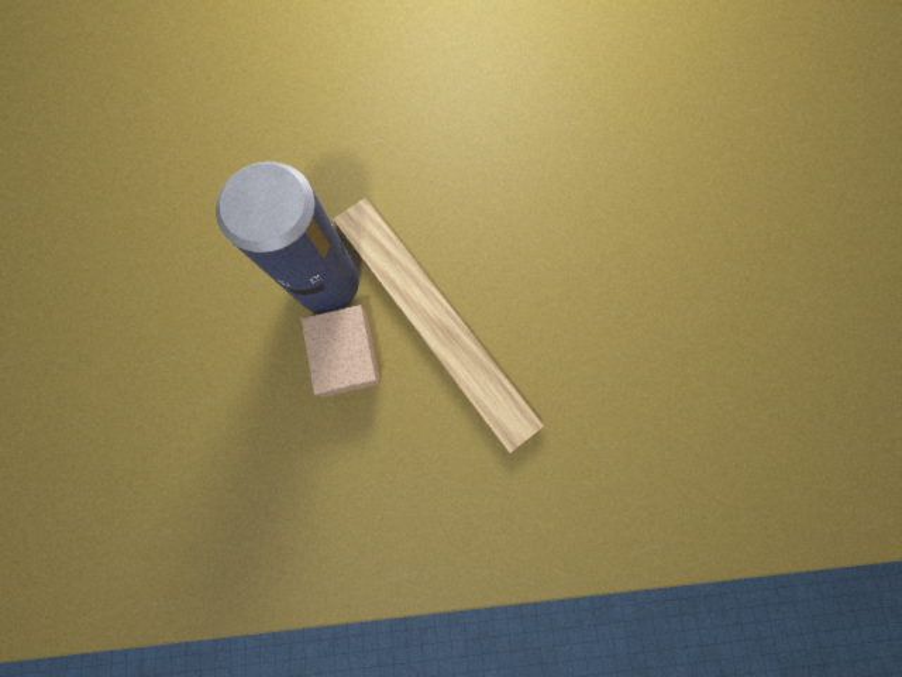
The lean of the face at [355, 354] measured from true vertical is 90 deg.
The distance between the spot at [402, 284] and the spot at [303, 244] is 120 mm.
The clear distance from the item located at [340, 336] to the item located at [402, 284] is 24 mm.
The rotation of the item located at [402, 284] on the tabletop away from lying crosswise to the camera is 53 deg.
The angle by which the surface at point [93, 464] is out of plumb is 90 deg.
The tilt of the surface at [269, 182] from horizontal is 0 deg.
